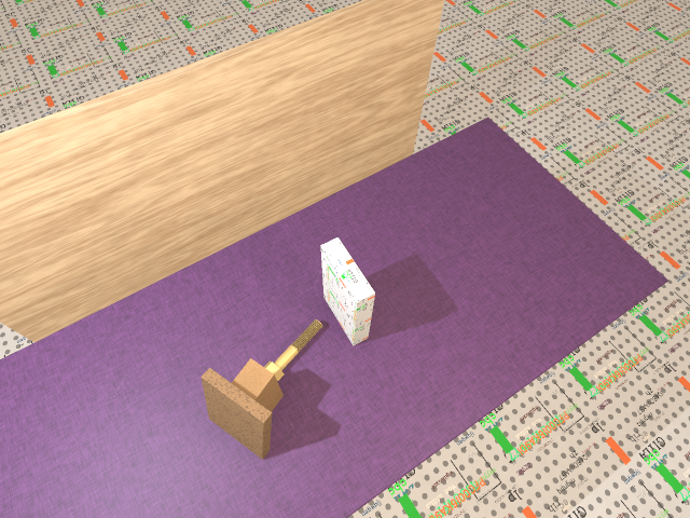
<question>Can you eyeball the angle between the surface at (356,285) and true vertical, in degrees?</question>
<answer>Approx. 90 degrees.</answer>
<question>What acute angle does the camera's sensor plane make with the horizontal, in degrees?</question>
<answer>Approx. 30 degrees.</answer>
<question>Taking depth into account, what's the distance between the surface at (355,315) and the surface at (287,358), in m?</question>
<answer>Approx. 0.165 m.</answer>
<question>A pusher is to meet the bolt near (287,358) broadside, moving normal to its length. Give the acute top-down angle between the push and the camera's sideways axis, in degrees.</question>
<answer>Approx. 39 degrees.</answer>
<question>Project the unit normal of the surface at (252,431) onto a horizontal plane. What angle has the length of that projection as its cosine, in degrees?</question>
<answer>Approx. 14 degrees.</answer>
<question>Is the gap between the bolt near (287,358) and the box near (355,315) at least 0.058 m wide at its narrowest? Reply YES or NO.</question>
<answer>NO.</answer>
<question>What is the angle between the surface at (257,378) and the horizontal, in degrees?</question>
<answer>Approx. 0 degrees.</answer>
